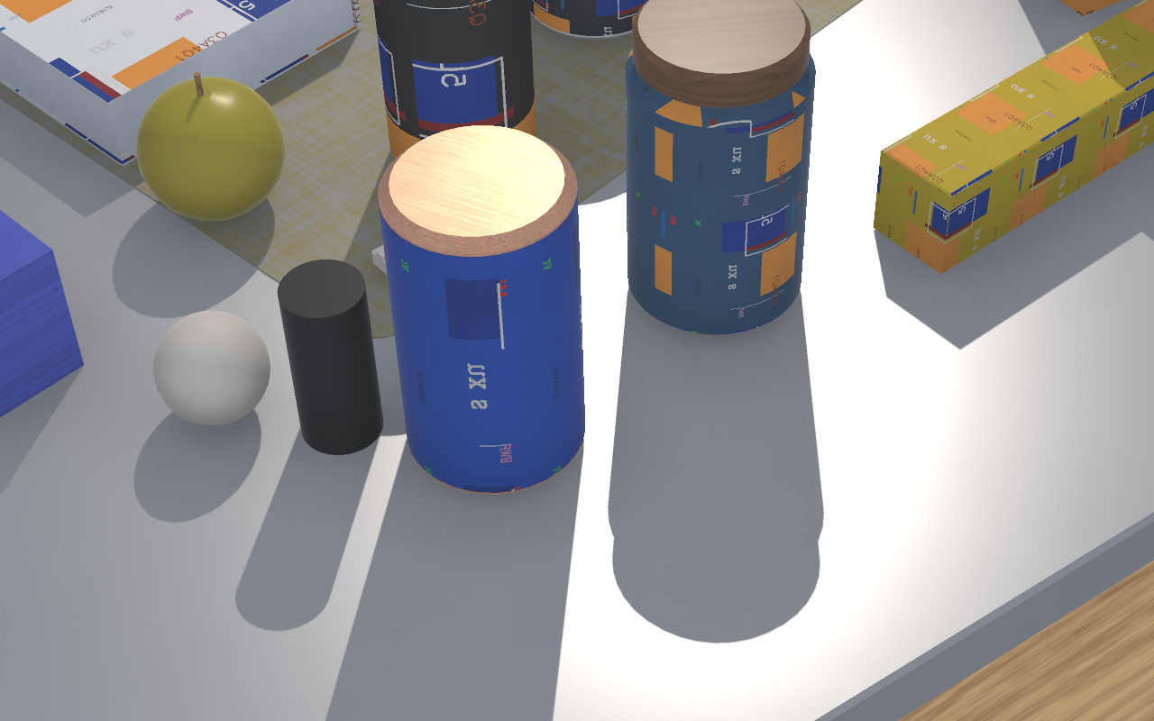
Comparing the ball at pixel (211, 368) with pixel (370, 27), the object at greater depth is pixel (370, 27).
Comparing pixel (107, 55) with the can at pixel (486, 306), the object at greater depth is pixel (107, 55).
Comparing pixel (1079, 50) with the jar at pixel (718, 160), the object at greater depth is pixel (1079, 50).
From the cylinder at pixel (331, 356) to the can at pixel (486, 306) it is 77 mm.
The distance between the lens and the cylinder at pixel (331, 356) is 714 mm.
